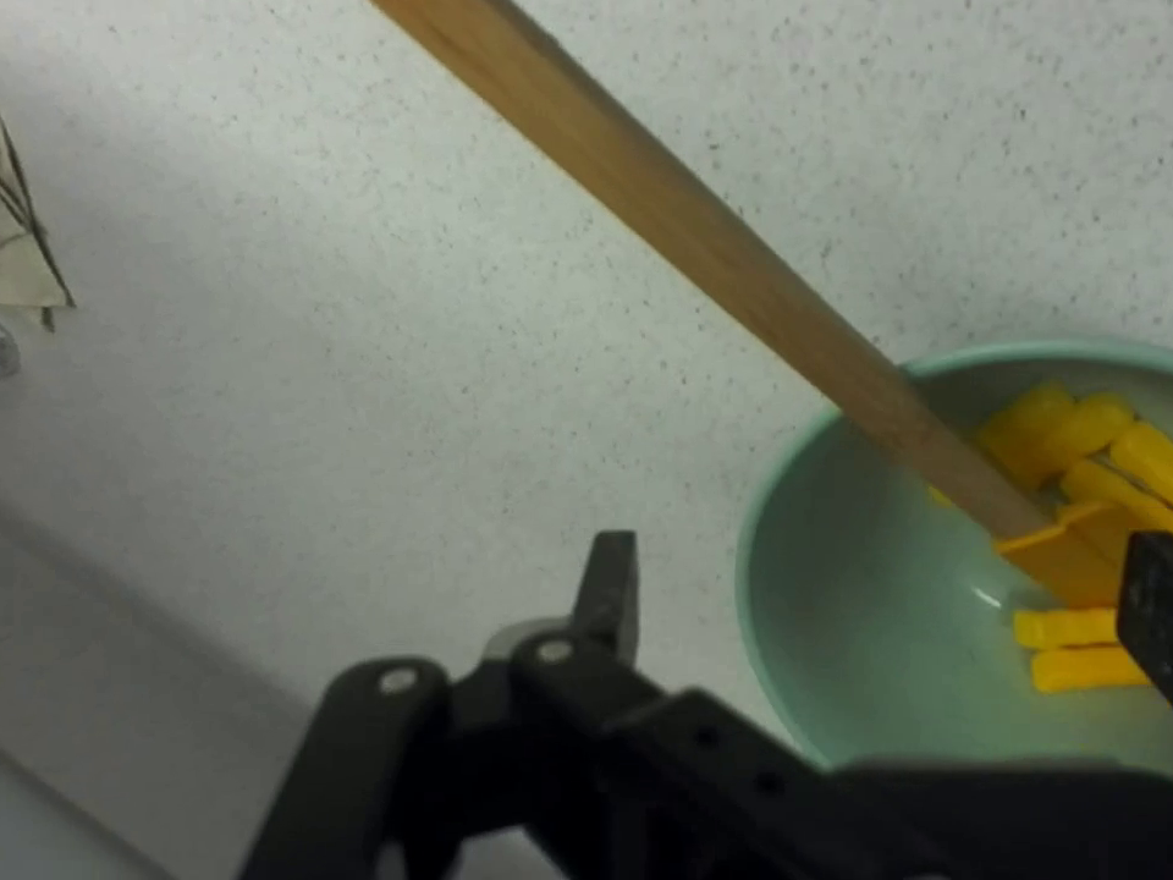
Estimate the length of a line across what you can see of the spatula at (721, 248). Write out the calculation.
Real span ≈ 1.4 cm
Edge pixels: (692, 281), (744, 223)
Span in pixels = sqrt((744 - 692)^2 + (281 - 223)^2) = 78 px
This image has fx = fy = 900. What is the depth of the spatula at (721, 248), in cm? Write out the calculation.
Depth = focal length * real span / span in pixels = 900 * 1.4 / 78 = 16.2 cm
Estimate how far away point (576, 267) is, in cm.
33.5
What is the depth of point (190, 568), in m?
0.551
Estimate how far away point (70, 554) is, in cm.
59.6
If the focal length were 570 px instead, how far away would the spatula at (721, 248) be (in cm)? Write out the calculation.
Depth = focal length * real span / span in pixels = 570 * 1.4 / 78 = 10.2 cm
